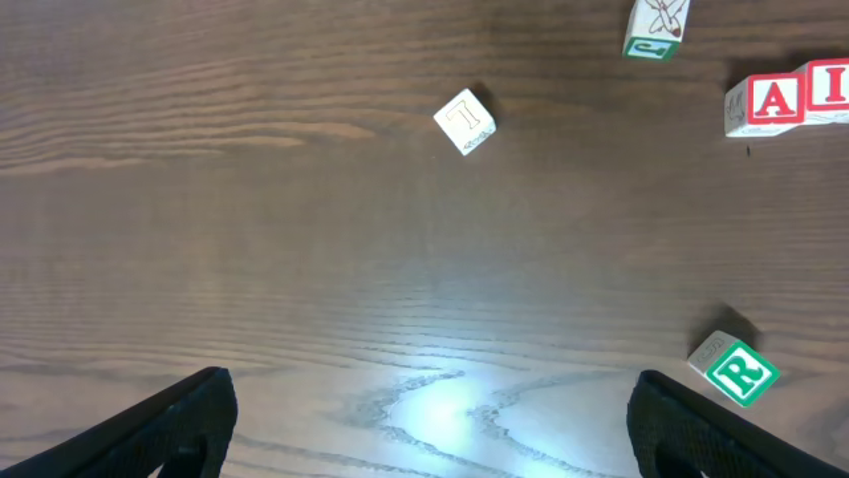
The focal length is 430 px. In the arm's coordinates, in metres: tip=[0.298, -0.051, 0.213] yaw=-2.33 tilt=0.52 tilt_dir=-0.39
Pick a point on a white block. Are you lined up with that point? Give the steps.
White block: at (764, 101)
Where the gripper would land: (487, 295)
Offset right in the picture ~ 0.162 m
Offset up in the picture ~ 0.121 m
Picture right, in the arm's axes = (cos(yaw), sin(yaw)) = (cos(-2.33), sin(-2.33)) = (-0.688, -0.725)
Picture up, in the arm's axes = (-sin(yaw), cos(yaw)) = (0.725, -0.688)
Move = offset right * picture right + offset up * picture up = 0.162 * (-0.688, -0.725) + 0.121 * (0.725, -0.688) = (-0.024, -0.201) m
New position = tip + move = (0.298, -0.051) + (-0.024, -0.201) = (0.274, -0.252) m
Distance to move = sqrt((-0.024)**2 + (-0.201)**2) = 0.202 m
Lined up (within 0.02 m)? 0.202 >= 0.02, so no
